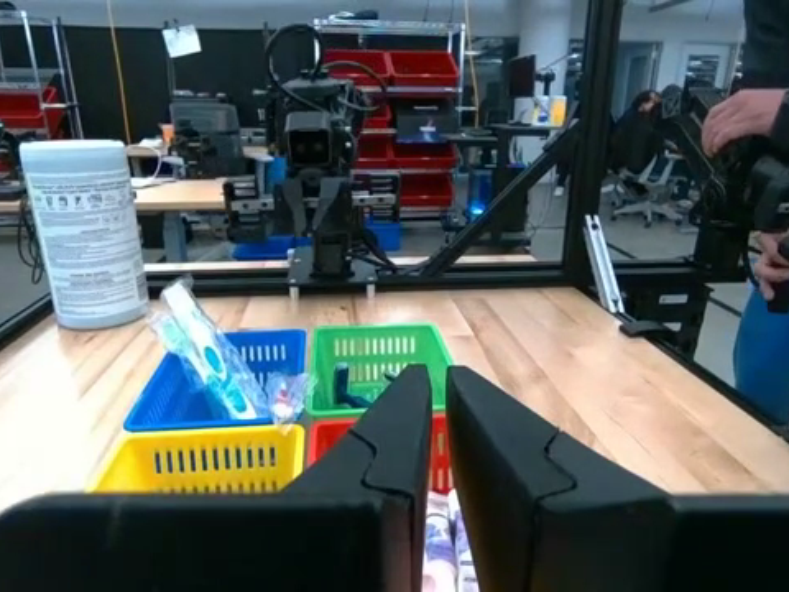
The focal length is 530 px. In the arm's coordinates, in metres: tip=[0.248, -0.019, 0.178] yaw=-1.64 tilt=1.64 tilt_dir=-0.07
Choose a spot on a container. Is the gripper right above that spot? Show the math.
Container: at (224, 459)
Going straight down, the gripper lands: below the picture
Gap right in the picture ≈ -0.113 m
Gap up in the picture ≈ 0.192 m
Picture right, in the arm's axes = (cos(yaw), sin(yaw)) = (cos(-1.64), sin(-1.64)) = (-0.069, -0.998)
Picture up, in the arm's axes = (-sin(yaw), cos(yaw)) = (0.998, -0.069)
Move = gap right · picture right + gap up · picture up = -0.113 · (-0.069, -0.998) + 0.192 · (0.998, -0.069) = (0.199, 0.100) m
Target = tip + move = (0.248, -0.019) + (0.199, 0.100) = (0.447, 0.081) m
Length of the move = √(0.199² + 0.100²) = 0.223 m
Lined up (within 0.02 m)? 0.223 ≥ 0.02, so no
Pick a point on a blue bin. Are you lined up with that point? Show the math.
Blue bin: at (173, 408)
Going straight down, the gripper lands: below the picture
Gap right in the picture ≈ -0.168 m
Gap up in the picture ≈ 0.251 m
Picture right, in the arm's axes = (cos(yaw), sin(yaw)) = (cos(-1.64), sin(-1.64)) = (-0.069, -0.998)
Picture up, in the arm's axes = (-sin(yaw), cos(yaw)) = (0.998, -0.069)
Move = gap right · picture right + gap up · picture up = -0.168 · (-0.069, -0.998) + 0.251 · (0.998, -0.069) = (0.262, 0.150) m
Target = tip + move = (0.248, -0.019) + (0.262, 0.150) = (0.510, 0.131) m
Length of the move = √(0.262² + 0.150²) = 0.302 m
Lined up (within 0.02 m)? 0.302 ≥ 0.02, so no
